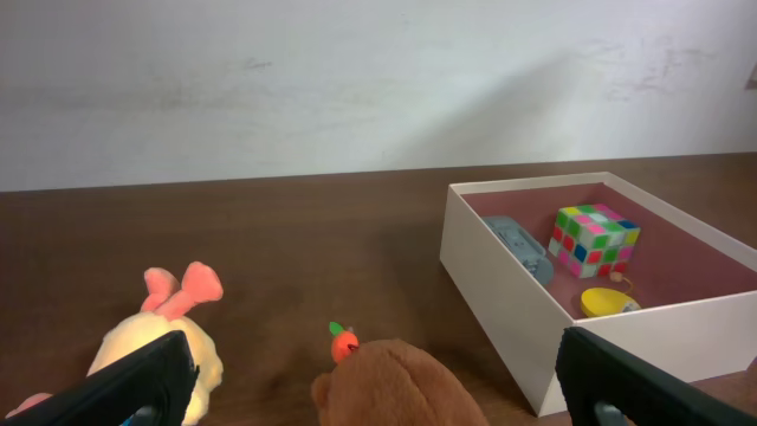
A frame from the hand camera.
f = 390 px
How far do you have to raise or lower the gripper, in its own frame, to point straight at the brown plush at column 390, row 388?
Move 8.7 cm down.
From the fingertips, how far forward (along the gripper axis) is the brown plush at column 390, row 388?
6.0 cm ahead.
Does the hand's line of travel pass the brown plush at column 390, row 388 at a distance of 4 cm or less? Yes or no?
No.
